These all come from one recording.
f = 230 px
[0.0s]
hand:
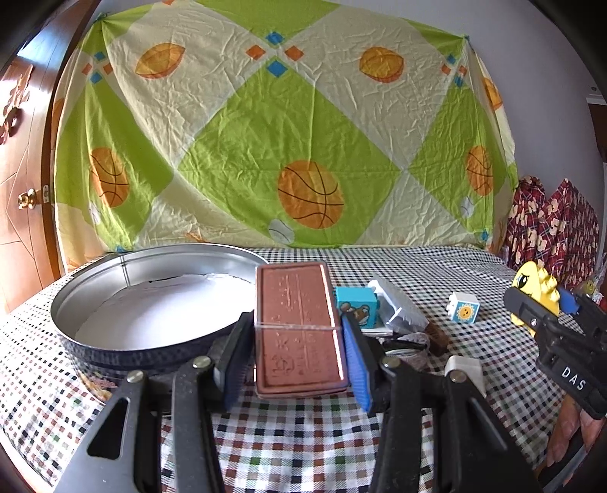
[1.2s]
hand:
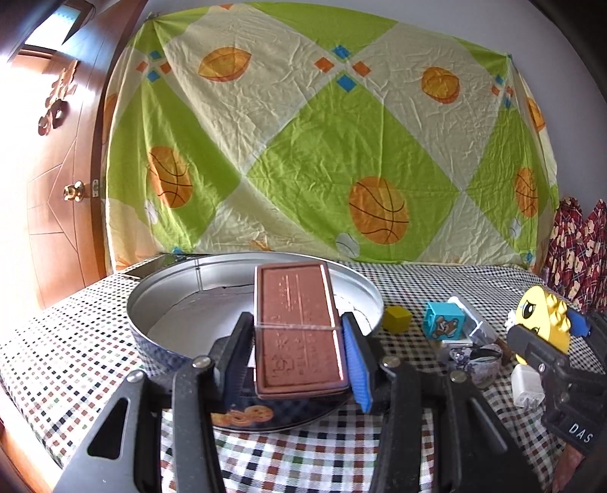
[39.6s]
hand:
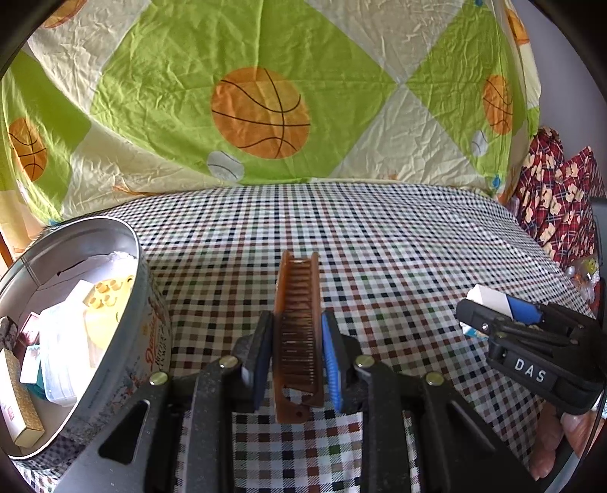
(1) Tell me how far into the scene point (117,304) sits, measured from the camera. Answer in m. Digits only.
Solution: 0.125
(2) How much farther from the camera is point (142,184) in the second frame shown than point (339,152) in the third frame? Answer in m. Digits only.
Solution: 0.124
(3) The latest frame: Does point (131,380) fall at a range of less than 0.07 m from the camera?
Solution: No.
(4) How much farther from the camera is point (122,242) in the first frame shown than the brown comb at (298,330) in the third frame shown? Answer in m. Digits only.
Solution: 0.357
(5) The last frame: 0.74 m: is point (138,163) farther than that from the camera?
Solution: No.
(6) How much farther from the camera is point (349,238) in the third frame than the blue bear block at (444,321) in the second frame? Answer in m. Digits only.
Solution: 0.076
